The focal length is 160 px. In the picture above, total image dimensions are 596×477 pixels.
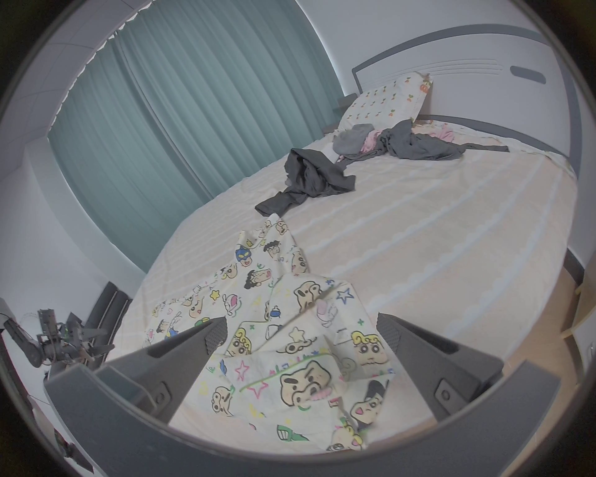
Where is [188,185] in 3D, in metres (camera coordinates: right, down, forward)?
(-1.115, -0.537, 1.400)

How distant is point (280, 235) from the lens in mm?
377

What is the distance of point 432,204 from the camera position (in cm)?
24.6

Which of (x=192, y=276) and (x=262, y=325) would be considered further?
(x=192, y=276)

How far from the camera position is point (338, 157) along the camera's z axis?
568 mm

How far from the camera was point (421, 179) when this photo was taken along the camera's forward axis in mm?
303

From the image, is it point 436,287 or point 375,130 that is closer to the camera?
point 436,287

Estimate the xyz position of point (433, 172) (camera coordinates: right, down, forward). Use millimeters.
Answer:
(326, -158, 296)

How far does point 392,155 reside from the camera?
1.476 ft

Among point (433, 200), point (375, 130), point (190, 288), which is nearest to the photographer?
point (433, 200)

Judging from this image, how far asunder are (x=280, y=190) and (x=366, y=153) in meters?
0.35

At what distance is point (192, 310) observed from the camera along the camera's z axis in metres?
0.30

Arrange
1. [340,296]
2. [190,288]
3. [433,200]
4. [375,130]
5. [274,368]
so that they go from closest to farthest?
[274,368]
[340,296]
[433,200]
[190,288]
[375,130]

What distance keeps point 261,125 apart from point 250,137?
15.2 cm

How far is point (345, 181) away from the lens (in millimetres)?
400

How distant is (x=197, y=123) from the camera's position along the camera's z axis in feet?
3.63

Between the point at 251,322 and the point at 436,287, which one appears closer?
the point at 436,287

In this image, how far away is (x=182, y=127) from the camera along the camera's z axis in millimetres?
1081

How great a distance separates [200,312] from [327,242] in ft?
1.01

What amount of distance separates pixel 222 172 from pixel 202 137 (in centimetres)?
39.0

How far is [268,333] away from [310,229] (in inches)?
8.95

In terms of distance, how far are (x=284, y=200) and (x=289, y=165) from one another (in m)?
0.11

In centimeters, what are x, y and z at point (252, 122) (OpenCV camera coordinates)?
(-41.5, -105.3, 123.5)
